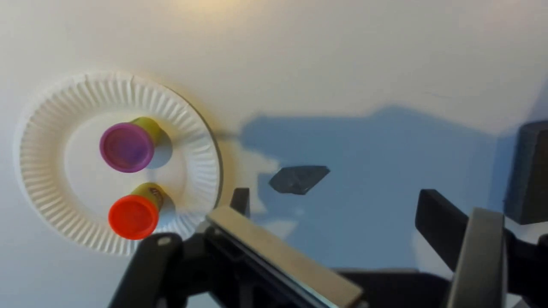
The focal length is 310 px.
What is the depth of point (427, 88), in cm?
35.3
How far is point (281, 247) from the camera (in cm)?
9.5
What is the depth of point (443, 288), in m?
0.089
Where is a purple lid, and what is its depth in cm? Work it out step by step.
Pixel: (126, 144)
Endpoints: (111, 167), (142, 128)
Span in the image = √((142 - 111)² + (167 - 128)²) = 50 px
True span ≈ 5.1 cm
Depth = focal length · true span / span in the image = 310 · 5.1 / 50 = 31.6 cm
